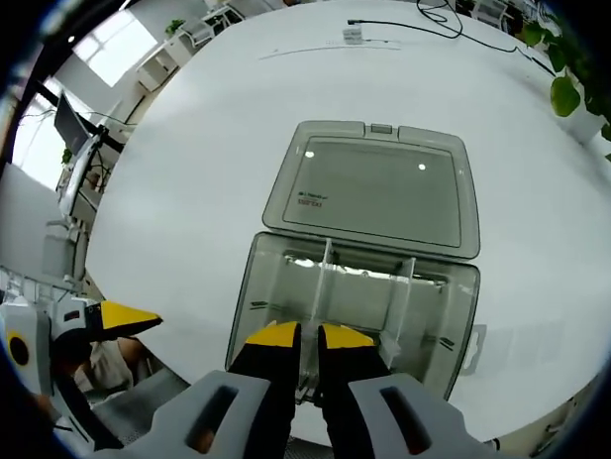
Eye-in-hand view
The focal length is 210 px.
Which one is farther, camera-wise: the point at (457,222) or the point at (483,174)? Answer in a sentence.
I'd go with the point at (483,174).

Quick one: depth of the point at (462,158)? Roughly is fine. Answer in a sentence.
I'd estimate 14 cm.

the depth at the point at (315,156)? Roughly is fine. Answer in a sentence.
It's 18 cm away.

Checking: how far is the point at (212,312) from my camera right now? Roughly is fine. Tell me briefly.
Roughly 19 cm.

What's the straight distance from the point at (462,158) over to the point at (483,174)? Roughly is fine. Tell me briefly.
Approximately 5 cm.

